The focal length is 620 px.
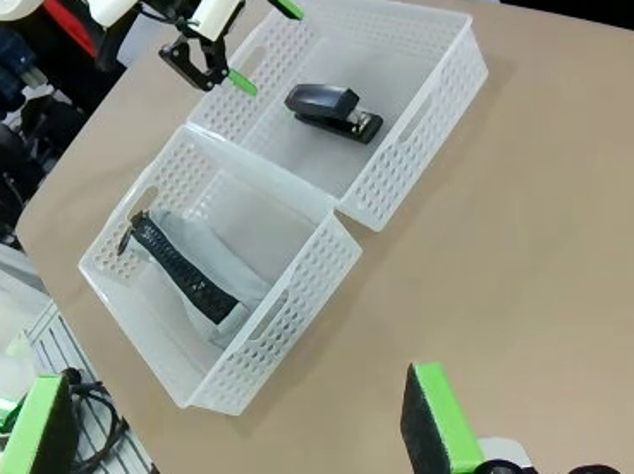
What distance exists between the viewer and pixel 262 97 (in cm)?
74.8

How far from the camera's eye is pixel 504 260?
0.489m

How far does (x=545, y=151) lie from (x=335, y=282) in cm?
21.8

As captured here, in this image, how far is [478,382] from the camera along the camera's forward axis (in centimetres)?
45.3

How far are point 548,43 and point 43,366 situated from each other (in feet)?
3.076

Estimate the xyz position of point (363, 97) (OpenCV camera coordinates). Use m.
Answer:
(0.053, -0.152, 0.671)

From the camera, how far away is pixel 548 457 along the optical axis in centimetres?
39.5

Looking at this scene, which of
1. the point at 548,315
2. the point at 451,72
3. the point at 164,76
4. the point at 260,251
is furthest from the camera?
the point at 164,76

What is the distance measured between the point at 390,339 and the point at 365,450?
0.094 m

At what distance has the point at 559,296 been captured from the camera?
1.466 ft

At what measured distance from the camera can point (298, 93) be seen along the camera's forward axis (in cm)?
67.2

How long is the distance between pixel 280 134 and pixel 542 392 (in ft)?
1.408

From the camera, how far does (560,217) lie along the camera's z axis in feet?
1.560

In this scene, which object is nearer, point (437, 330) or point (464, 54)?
point (437, 330)

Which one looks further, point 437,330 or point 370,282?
point 370,282

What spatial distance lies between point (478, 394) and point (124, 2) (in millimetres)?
410

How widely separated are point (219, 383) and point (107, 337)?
27.1 cm

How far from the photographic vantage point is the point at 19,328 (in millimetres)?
2129

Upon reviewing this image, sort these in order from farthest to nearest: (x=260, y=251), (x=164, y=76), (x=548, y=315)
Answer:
(x=164, y=76), (x=260, y=251), (x=548, y=315)

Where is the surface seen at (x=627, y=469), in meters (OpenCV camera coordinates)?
(0.209, 0.153, 0.358)

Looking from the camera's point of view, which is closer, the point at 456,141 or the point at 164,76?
the point at 456,141

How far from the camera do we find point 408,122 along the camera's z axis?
20.42 inches

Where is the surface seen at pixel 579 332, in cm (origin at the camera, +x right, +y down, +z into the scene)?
(19.2, 7.0, 42.5)
